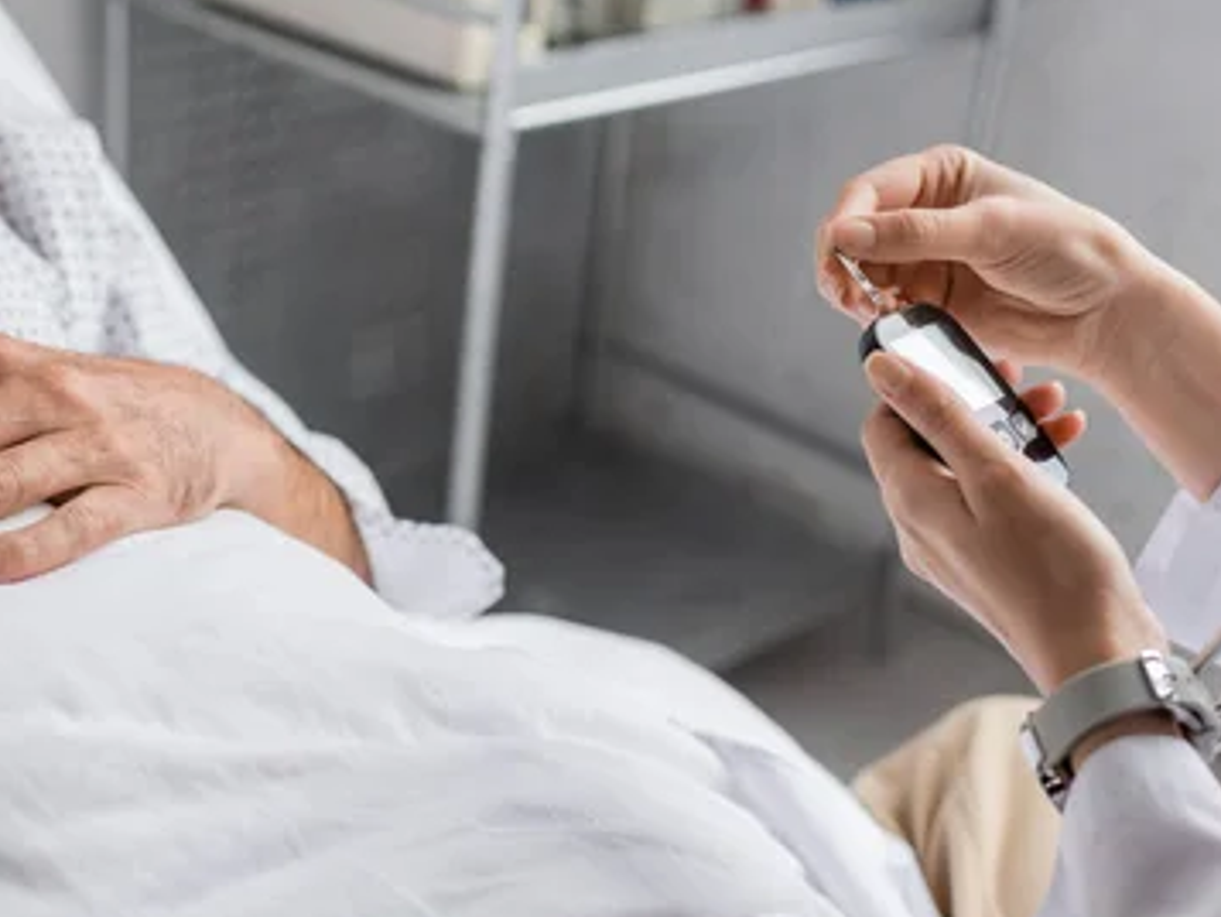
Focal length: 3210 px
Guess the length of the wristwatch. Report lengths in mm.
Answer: 62 mm
